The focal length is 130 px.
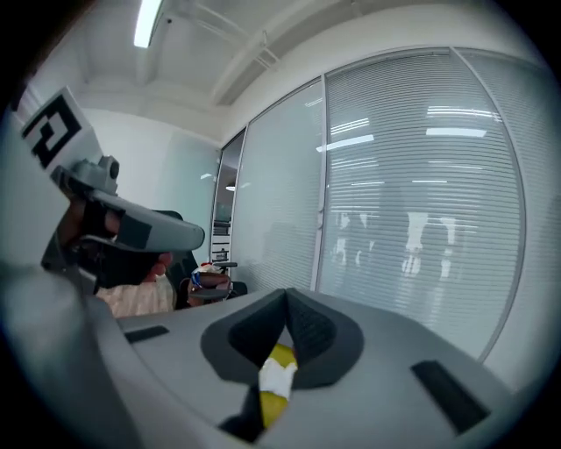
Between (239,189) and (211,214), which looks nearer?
(239,189)

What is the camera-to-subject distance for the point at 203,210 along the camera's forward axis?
2065 mm

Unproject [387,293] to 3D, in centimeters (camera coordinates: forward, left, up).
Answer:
(47.3, -48.5, -32.8)

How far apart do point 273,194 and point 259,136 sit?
76.5 centimetres

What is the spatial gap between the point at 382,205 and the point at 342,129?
0.529 m

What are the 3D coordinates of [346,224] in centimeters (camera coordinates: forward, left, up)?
(64.8, -33.1, -1.2)

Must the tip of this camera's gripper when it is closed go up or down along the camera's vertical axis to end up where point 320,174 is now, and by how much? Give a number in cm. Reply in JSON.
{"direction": "up", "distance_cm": 34.6}

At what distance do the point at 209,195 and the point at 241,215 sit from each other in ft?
3.973

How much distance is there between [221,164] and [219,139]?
56.3 centimetres

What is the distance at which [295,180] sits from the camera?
90.0 centimetres

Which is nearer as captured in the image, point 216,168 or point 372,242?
point 372,242

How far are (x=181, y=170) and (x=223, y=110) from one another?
163.6 cm

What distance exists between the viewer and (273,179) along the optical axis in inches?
41.90

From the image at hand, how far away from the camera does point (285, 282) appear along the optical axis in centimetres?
89.3

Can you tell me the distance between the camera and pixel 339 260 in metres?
0.656

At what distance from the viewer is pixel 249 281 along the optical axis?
46.75 inches

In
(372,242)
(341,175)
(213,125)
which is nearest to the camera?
(372,242)

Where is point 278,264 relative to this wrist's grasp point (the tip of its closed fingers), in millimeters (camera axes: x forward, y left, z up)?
(845, 28, -257)

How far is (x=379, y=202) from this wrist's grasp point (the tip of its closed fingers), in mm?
654

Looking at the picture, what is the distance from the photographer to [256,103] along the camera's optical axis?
144.3 centimetres

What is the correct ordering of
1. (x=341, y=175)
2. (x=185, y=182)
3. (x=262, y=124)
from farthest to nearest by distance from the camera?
(x=185, y=182)
(x=262, y=124)
(x=341, y=175)

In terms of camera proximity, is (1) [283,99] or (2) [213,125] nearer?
(1) [283,99]

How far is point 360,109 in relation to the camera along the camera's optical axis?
1.935 ft

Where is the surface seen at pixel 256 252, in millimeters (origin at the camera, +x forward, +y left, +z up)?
(1136, 235, -261)

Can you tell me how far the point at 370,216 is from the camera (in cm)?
56.9

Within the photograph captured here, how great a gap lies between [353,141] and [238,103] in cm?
246.8

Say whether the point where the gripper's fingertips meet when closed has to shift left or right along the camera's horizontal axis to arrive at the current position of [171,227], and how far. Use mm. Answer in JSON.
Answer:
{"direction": "left", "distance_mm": 82}
